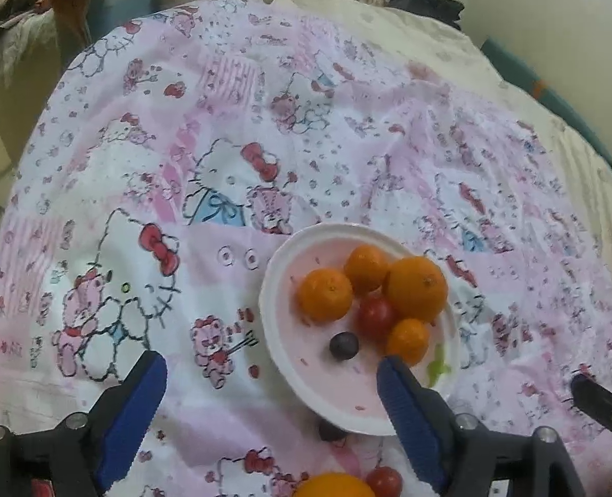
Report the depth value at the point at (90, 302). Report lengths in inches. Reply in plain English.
Maybe 7.4 inches.
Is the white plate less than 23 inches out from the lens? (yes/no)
Yes
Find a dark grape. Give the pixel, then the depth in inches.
(343, 345), 9.6 inches
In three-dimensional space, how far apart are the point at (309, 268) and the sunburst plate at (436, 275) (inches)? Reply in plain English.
I don't see the sunburst plate anywhere in the frame.
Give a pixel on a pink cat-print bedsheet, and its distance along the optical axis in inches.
(217, 124), 14.2 inches
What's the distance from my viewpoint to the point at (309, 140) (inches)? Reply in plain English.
About 15.2 inches from the camera.
